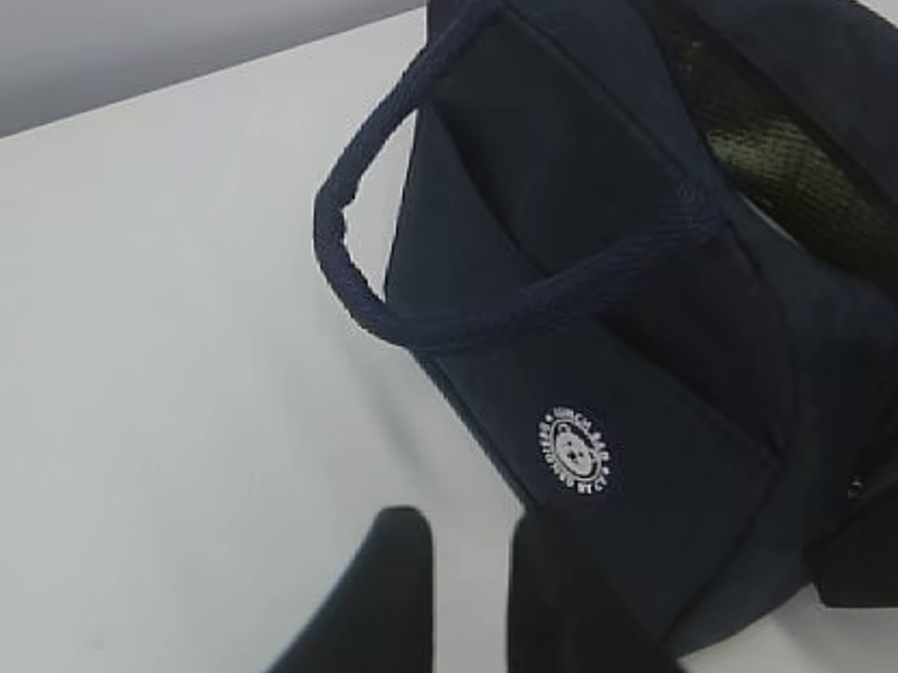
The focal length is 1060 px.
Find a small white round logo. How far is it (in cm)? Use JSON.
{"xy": [572, 446], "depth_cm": 36.5}
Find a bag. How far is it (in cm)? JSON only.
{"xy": [663, 288], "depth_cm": 30.0}
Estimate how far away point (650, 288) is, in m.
0.304
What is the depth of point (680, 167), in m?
0.283
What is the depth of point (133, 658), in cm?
41.5
